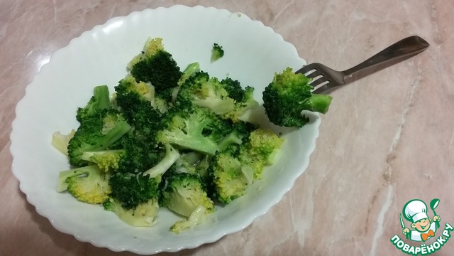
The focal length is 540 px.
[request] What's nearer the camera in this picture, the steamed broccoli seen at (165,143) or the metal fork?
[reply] steamed broccoli
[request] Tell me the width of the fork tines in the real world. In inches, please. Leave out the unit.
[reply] 1.0
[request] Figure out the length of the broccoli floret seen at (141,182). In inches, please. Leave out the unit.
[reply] 2.2
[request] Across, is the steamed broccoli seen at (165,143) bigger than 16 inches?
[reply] No
